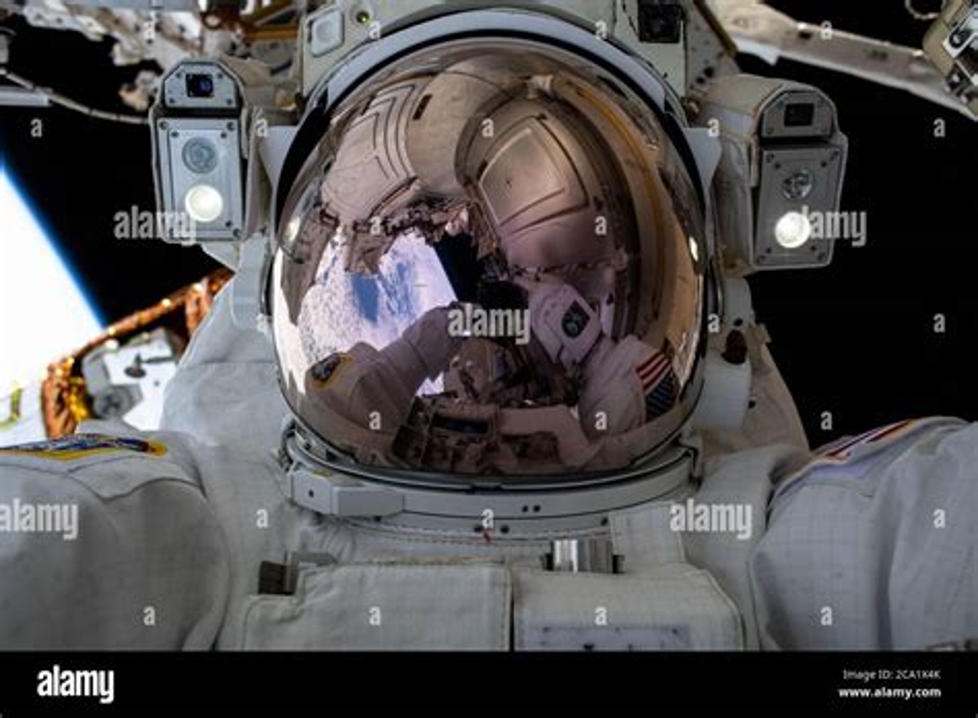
Question: Please work out how wide the space helmet is. Report lengths in m. Leave out the unit.
Answer: 0.33

